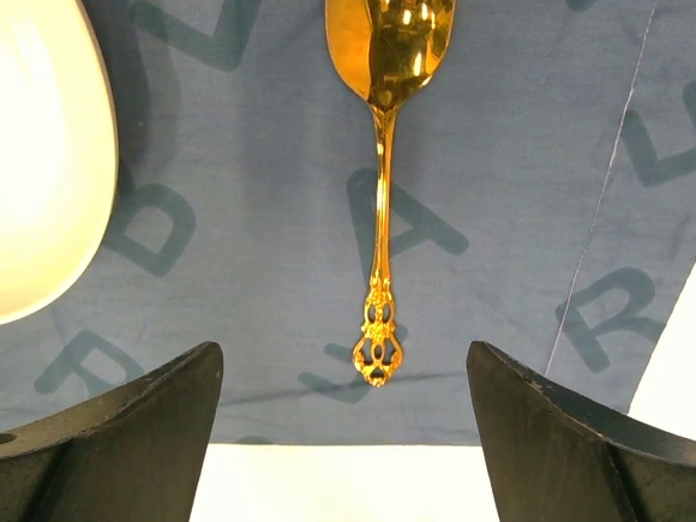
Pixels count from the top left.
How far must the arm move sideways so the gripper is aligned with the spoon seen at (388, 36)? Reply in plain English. Roughly 15 mm to the right for the spoon seen at (388, 36).
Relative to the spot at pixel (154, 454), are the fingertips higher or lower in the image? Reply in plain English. In the image, the fingertips appear higher than the spot at pixel (154, 454).
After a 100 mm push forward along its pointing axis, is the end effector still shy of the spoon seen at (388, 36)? No.
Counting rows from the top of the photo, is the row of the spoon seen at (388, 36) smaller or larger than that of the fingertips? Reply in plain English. The row number is smaller for the spoon seen at (388, 36).
